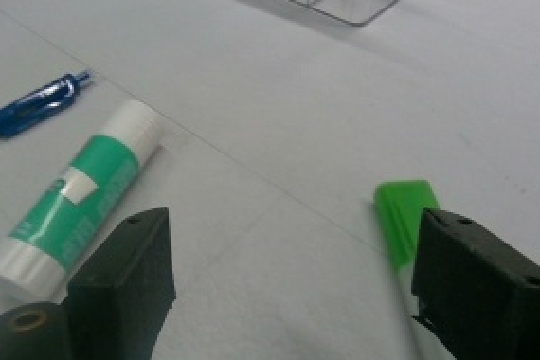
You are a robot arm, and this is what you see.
Operator: Measured side to side, is the glue stick larger than 1.1 cm? Answer yes or no.
Robot: yes
Operator: For this image, determine the depth of the glue stick. Tell me briefly.
Robot: Around 14.4 cm.
Operator: Please estimate the real-world length of the glue stick, taking its longest visible dimension. Tell me briefly.
Robot: I'd guess 9.6 cm.
Operator: What is the depth value of the blue pen? Tell me briefly.
Robot: The depth is 22.3 cm.
